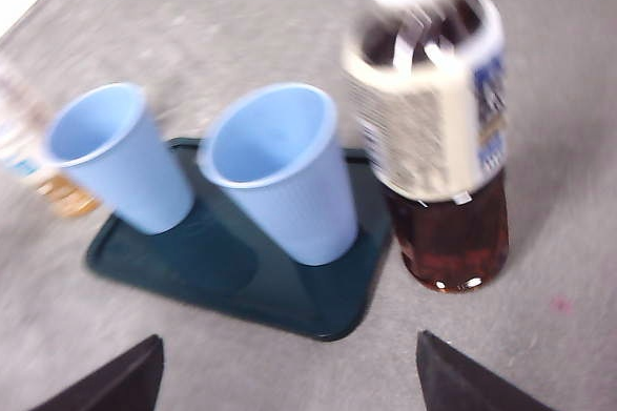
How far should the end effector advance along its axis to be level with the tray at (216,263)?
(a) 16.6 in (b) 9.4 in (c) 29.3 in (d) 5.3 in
b
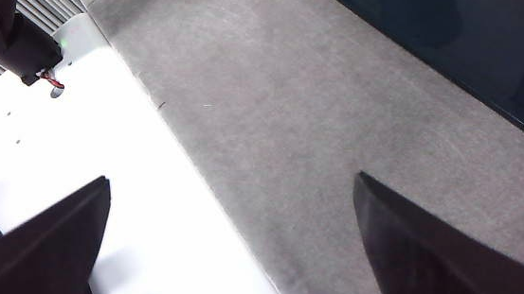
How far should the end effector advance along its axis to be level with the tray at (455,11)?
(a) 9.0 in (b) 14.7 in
a
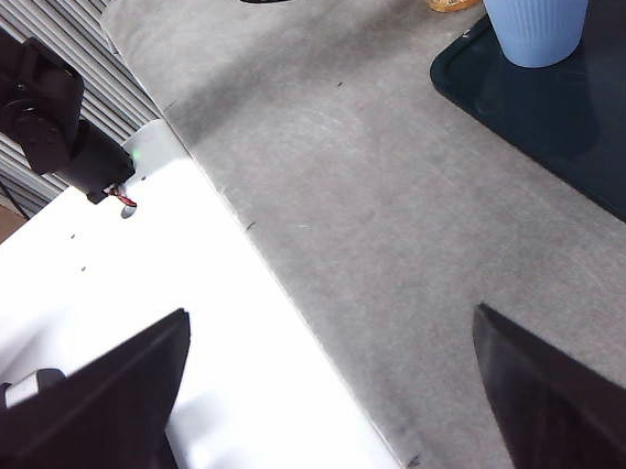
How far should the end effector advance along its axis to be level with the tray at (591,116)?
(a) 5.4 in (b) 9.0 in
b
